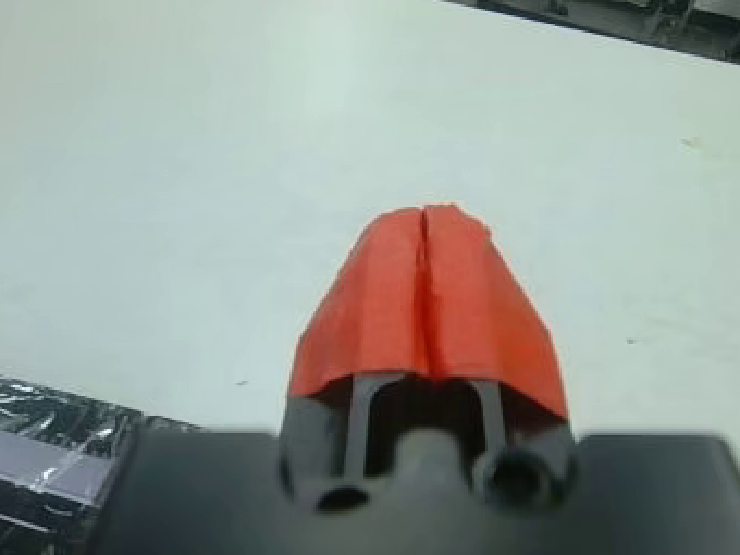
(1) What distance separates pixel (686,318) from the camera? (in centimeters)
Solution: 27.2 centimetres.
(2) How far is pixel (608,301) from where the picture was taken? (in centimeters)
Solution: 27.6 centimetres.
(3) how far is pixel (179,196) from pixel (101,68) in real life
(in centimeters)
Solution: 15.9 centimetres.
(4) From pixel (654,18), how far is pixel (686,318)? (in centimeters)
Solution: 324.3 centimetres.
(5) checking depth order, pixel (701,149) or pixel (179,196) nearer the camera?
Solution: Pixel (179,196).
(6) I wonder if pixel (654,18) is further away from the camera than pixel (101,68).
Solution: Yes.
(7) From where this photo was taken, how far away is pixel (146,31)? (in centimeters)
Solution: 47.4 centimetres.
